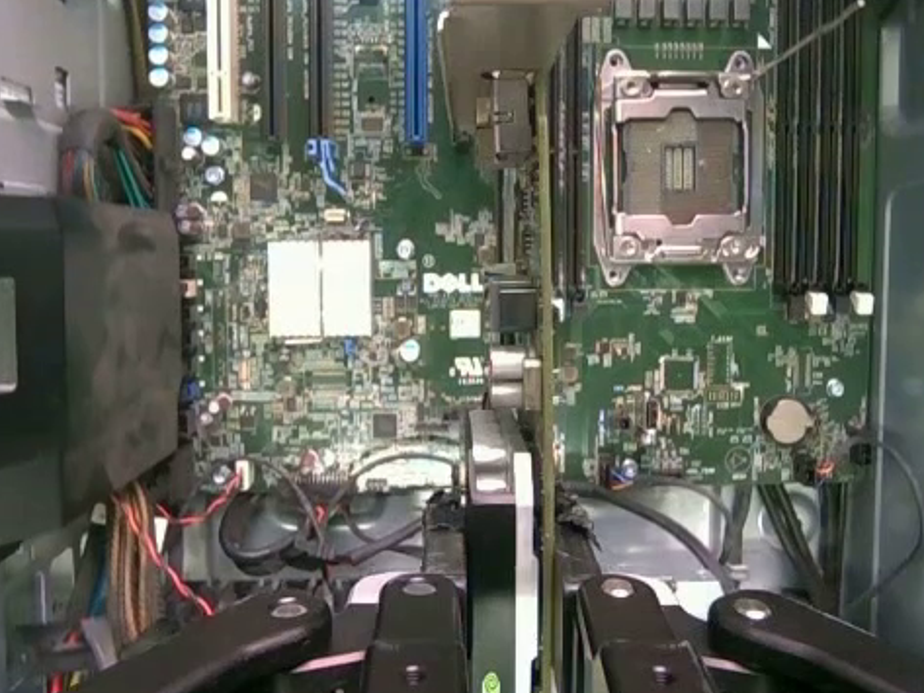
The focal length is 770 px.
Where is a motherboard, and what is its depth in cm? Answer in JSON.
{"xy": [366, 227], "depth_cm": 33.7}
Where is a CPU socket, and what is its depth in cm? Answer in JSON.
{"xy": [678, 153], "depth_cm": 33.8}
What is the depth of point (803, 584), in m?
0.371
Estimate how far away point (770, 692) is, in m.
0.094
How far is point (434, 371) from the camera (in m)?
0.343
